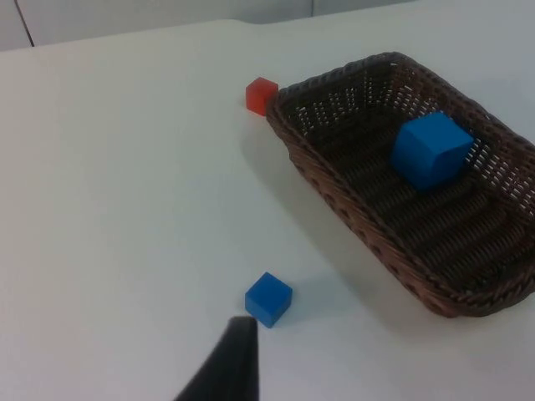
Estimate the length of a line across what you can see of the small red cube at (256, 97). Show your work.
Real size ≈ 4.1 cm
Opposite edges: (250, 111), (266, 79)
Size in pixels = √((266 - 250)² + (111 - 79)²) = 36 px
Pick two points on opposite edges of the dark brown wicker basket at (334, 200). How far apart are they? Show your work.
Real size ≈ 18.1 cm
Opposite edges: (349, 228), (480, 105)
Size in pixels = √((480 - 349)² + (228 - 105)²) = 180 px
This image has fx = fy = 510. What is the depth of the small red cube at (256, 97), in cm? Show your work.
Distance = focal length · real size / size in pixels = 510 · 4.1 / 36 = 58.1 cm
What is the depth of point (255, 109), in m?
0.60
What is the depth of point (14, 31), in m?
0.65
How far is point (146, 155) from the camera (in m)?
0.56
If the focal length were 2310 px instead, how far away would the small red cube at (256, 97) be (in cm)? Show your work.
Distance = focal length · real size / size in pixels = 2310 · 4.1 / 36 = 263.1 cm
